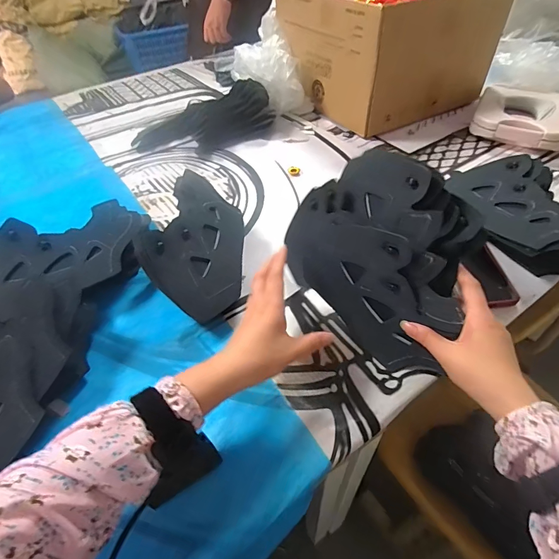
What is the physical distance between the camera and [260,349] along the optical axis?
1.110 ft

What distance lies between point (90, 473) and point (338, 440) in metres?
0.222

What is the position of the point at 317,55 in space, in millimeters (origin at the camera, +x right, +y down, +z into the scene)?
(74, -436, 714)

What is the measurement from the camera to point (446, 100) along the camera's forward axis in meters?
0.739

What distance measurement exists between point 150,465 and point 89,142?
2.261ft

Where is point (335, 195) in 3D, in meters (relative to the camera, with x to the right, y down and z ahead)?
(0.066, -0.099, 0.432)

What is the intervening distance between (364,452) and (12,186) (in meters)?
0.948

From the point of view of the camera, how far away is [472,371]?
1.113 feet

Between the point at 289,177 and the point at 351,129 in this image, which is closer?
the point at 289,177

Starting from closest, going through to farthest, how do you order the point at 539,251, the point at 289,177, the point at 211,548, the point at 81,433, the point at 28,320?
the point at 81,433 < the point at 211,548 < the point at 28,320 < the point at 539,251 < the point at 289,177

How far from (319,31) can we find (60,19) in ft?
5.726

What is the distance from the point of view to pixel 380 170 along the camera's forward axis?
41.0 centimetres

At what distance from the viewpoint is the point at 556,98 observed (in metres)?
0.696

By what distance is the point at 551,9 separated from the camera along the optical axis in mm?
875

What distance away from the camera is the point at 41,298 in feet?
1.275

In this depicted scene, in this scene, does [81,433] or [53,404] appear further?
[53,404]

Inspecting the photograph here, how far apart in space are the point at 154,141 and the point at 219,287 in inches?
17.38

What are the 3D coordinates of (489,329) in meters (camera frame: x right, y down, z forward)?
(0.194, 0.046, 0.338)

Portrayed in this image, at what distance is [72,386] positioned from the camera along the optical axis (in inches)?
15.97

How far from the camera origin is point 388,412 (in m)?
0.382

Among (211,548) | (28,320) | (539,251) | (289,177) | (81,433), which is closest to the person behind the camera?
(81,433)

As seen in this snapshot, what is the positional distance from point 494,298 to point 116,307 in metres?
0.487

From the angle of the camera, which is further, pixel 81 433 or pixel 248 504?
pixel 248 504
